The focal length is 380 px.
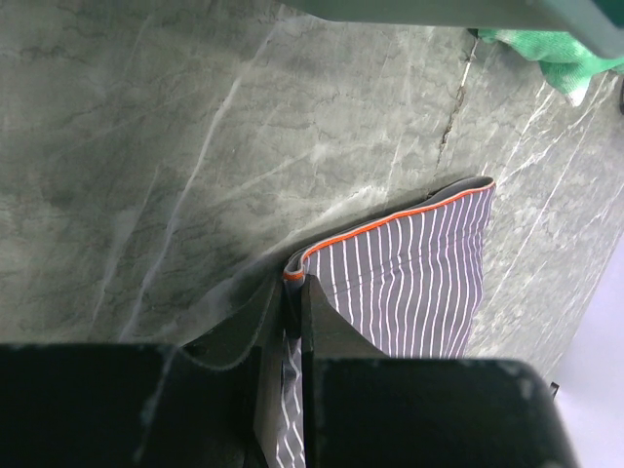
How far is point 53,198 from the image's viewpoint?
0.310ft

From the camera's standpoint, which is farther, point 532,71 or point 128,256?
point 532,71

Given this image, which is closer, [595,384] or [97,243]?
[97,243]

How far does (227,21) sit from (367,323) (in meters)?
0.146

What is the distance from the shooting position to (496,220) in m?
0.271

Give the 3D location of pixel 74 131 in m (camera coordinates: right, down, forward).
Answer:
(-0.058, -0.026, 0.093)

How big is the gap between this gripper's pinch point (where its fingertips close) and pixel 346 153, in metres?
0.055

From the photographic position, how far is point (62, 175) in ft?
0.309

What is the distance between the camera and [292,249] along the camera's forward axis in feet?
0.502

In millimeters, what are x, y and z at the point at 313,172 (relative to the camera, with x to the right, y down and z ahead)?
(1, -25, 146)

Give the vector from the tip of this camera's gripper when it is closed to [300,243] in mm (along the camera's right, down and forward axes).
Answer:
(2, -15, 6)

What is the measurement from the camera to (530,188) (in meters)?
0.290

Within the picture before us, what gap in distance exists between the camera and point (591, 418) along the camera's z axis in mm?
681

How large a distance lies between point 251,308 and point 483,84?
0.174 metres

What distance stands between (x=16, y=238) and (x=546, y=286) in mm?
469

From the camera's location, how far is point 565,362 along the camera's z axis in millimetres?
704

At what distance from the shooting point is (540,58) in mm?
163

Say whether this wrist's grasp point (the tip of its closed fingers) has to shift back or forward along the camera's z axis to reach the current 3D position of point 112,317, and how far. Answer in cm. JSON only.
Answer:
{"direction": "back", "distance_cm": 3.4}

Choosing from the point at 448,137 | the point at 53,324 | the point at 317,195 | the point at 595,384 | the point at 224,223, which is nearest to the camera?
the point at 53,324

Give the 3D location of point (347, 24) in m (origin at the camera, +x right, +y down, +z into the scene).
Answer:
(0.013, -0.074, 0.132)

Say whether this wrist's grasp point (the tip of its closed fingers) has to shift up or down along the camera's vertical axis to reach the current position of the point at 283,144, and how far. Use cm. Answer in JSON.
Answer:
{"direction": "up", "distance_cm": 5.0}

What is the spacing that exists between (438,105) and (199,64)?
0.119m

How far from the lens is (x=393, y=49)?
0.491 ft

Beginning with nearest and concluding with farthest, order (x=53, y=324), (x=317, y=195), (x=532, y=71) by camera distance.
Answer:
(x=53, y=324) < (x=317, y=195) < (x=532, y=71)

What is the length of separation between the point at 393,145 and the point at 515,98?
0.361 ft

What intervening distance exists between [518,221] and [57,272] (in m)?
0.303

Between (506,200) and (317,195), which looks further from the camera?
(506,200)
